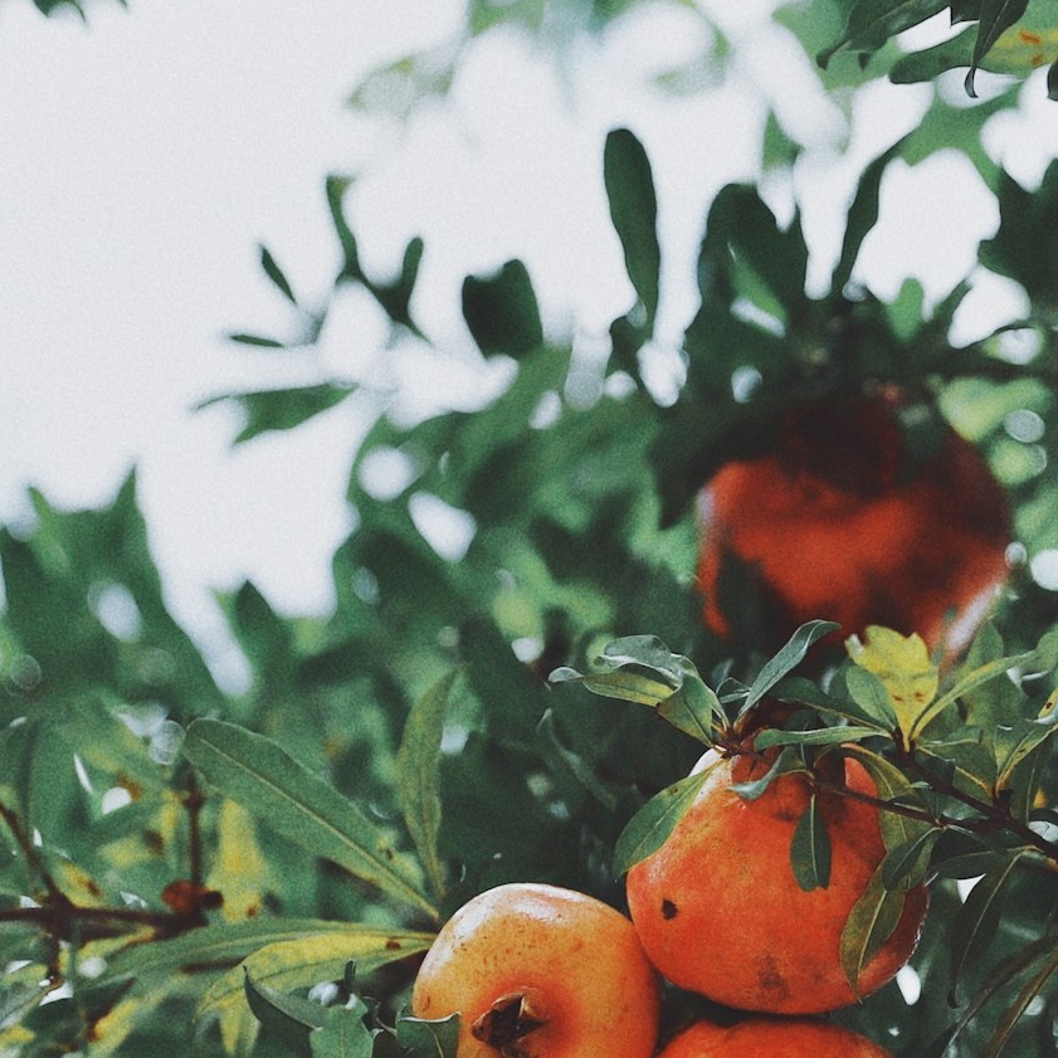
Query: how big is the green leaf at 300,807 lengthwise
A rough figure will do.
Result: Roughly 76 millimetres
Query: Hey, how wide's the green leaf at 300,807? A rough figure will do.
Result: Roughly 16 millimetres
Query: Estimate how far from the lens the green leaf at 300,807 is. A rough figure will do.
Result: Roughly 678 millimetres
